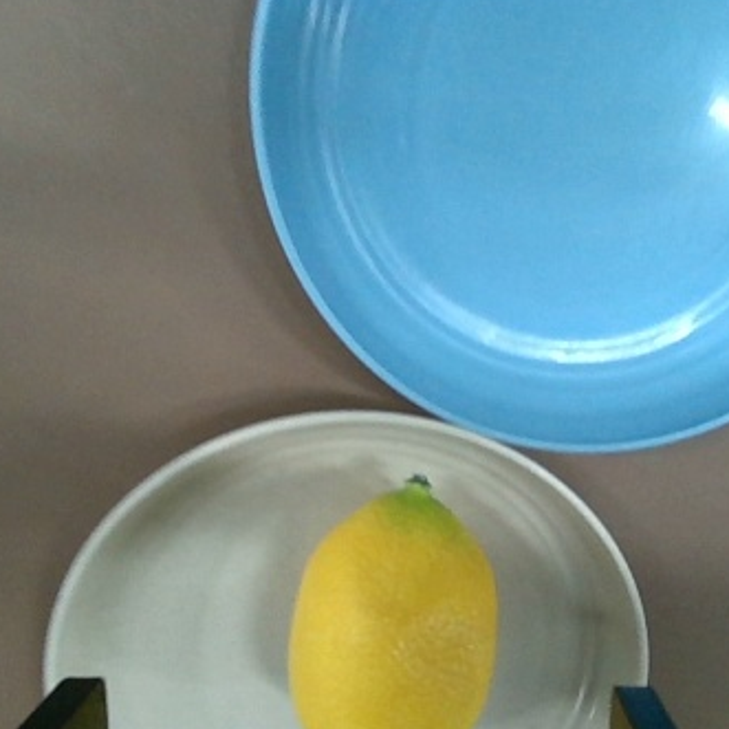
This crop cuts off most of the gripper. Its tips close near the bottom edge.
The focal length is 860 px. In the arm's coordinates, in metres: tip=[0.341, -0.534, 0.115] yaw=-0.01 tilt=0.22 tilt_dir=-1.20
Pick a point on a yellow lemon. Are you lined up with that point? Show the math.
Yellow lemon: at (393, 628)
Going straight down, the gripper lands at: (352, 536)
Error right in the picture ≈ 0.010 m
Error up in the picture ≈ -0.020 m
Picture right, in the arm's axes = (cos(yaw), sin(yaw)) = (cos(-0.01), sin(-0.01)) = (1.000, -0.010)
Picture up, in the arm's axes = (-sin(yaw), cos(yaw)) = (0.010, 1.000)
Move = error right × picture right + error up × picture up = 0.010 × (1.000, -0.010) + (-0.020) × (0.010, 1.000) = (0.010, -0.020) m
Goal = tip + move = (0.341, -0.534) + (0.010, -0.020) = (0.351, -0.554) m
Distance to move = √(0.010² + (-0.020)²) = 0.022 m
Lined up (within 0.02 m)? 0.022 ≥ 0.02, so no
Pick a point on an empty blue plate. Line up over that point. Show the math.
Empty blue plate: at (615, 133)
Going straight down, the gripper lands at: (352, 536)
Error right in the picture ≈ 0.083 m
Error up in the picture ≈ 0.110 m
Picture right, in the arm's axes = (cos(yaw), sin(yaw)) = (cos(-0.01), sin(-0.01)) = (1.000, -0.010)
Picture up, in the arm's axes = (-sin(yaw), cos(yaw)) = (0.010, 1.000)
Move = error right × picture right + error up × picture up = 0.083 × (1.000, -0.010) + 0.110 × (0.010, 1.000) = (0.084, 0.109) m
Goal = tip + move = (0.341, -0.534) + (0.084, 0.109) = (0.425, -0.425) m
Distance to move = √(0.084² + 0.109²) = 0.138 m
Already lined up (within 0.02 m)? 0.138 ≥ 0.02, so no
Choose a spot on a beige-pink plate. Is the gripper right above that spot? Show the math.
Beige-pink plate: at (175, 604)
Going straight down, the gripper lands at: (352, 536)
Error right in the picture ≈ -0.060 m
Error up in the picture ≈ -0.037 m
Picture right, in the arm's axes = (cos(yaw), sin(yaw)) = (cos(-0.01), sin(-0.01)) = (1.000, -0.010)
Picture up, in the arm's axes = (-sin(yaw), cos(yaw)) = (0.010, 1.000)
Move = error right × picture right + error up × picture up = -0.060 × (1.000, -0.010) + (-0.037) × (0.010, 1.000) = (-0.060, -0.036) m
Goal = tip + move = (0.341, -0.534) + (-0.060, -0.036) = (0.281, -0.570) m
Distance to move = √((-0.060)² + (-0.036)²) = 0.070 m
Lined up (within 0.02 m)? 0.070 ≥ 0.02, so no
